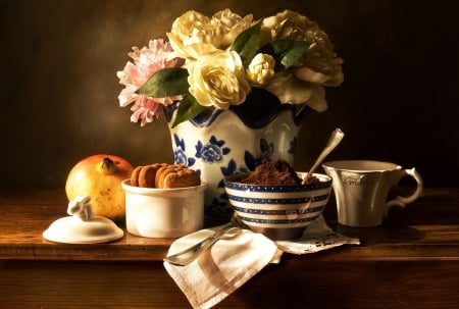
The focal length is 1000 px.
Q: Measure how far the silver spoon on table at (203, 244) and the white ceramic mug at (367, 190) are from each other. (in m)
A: 0.24 metres
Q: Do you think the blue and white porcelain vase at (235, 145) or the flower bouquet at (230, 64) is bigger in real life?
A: the flower bouquet
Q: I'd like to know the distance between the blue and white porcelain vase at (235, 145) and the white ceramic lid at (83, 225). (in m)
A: 0.22 metres
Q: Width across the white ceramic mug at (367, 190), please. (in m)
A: 0.11 metres
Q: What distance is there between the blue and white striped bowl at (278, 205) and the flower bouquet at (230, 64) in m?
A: 0.19 metres
